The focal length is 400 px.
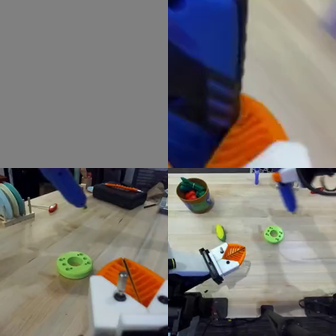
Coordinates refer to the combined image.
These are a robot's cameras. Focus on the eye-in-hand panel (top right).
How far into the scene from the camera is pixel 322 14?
52.1 centimetres

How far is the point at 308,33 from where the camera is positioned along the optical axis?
0.508 metres

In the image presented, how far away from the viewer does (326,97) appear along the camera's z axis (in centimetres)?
47.7

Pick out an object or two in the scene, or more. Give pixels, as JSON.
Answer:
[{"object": "blue screwdriver", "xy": [191, 62]}]

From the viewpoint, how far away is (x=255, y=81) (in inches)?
18.50

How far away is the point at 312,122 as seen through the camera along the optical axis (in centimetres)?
46.3

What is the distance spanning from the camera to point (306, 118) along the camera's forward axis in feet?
1.518

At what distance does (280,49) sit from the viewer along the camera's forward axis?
0.493m

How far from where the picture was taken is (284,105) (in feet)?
1.523
